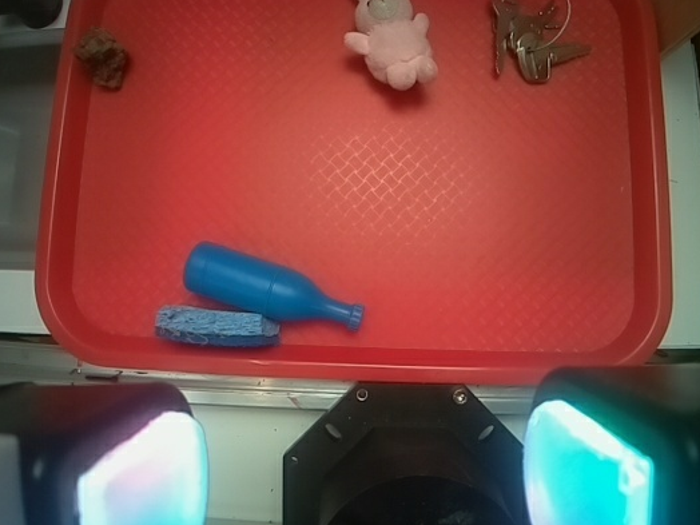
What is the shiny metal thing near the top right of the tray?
It's a bunch of keys on a ring.
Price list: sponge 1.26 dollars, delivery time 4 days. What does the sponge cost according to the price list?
The sponge costs 1.26 dollars.
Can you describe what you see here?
A red tray with a woven-looking texture holds a blue toy bottle, a rough blue block, a small pink plush toy, a bunch of keys and a brown rocky lump. The dark parts of a gripper, with glowing pink-white and cyan patches, show along the bottom of the view.
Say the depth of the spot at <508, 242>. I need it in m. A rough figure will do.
about 0.30 meters
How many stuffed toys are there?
Just one.
